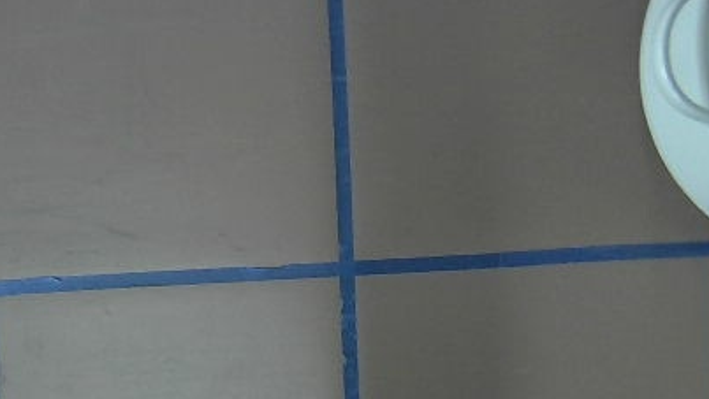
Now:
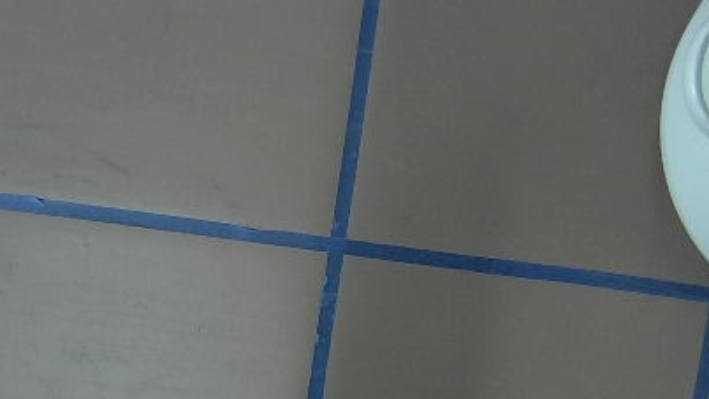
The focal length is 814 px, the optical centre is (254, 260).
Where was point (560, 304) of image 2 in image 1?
[573, 285]
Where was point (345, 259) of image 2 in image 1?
[357, 280]
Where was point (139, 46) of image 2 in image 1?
[123, 115]
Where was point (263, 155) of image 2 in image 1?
[260, 196]
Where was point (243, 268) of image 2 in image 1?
[261, 306]
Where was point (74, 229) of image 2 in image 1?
[94, 299]
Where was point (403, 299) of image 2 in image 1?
[421, 308]
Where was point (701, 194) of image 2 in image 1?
[688, 160]
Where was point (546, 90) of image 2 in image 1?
[520, 82]
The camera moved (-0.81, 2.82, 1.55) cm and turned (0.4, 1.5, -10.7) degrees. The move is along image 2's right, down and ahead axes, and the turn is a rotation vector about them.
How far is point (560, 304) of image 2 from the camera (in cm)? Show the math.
Same point in image 1: (573, 285)
Lens distortion: small
Corrected for the turn = (573, 285) rotated by (-0.4, -1.5, 10.7) degrees = (538, 347)
Disparity in y = 347 − 304 = 43 px
Pixels from centre = 347 − 260 = 87 px
Depth = (focal length × move down − pixels from centre × move ahead) ÷ disparity = (814 × 2.82 − 87 × 1.55) ÷ 43 = (2295.48 − 134.85) ÷ 43 = 2160.63 ÷ 43 = 50.2 cm
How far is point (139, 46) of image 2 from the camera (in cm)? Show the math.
Same point in image 1: (123, 115)
Lens distortion: small
Corrected for the turn = (123, 115) rotated by (-0.4, -1.5, 10.7) degrees = (130, 96)
Disparity in y = 96 − 46 = 50 px
Pixels from centre = 96 − 260 = -164 px
Depth = (focal length × move down − pixels from centre × move ahead) ÷ disparity = (814 × 2.82 − (-164) × 1.55) ÷ 50 = (2295.48 − (-254.2)) ÷ 50 = 2549.68 ÷ 50 = 51.0 cm
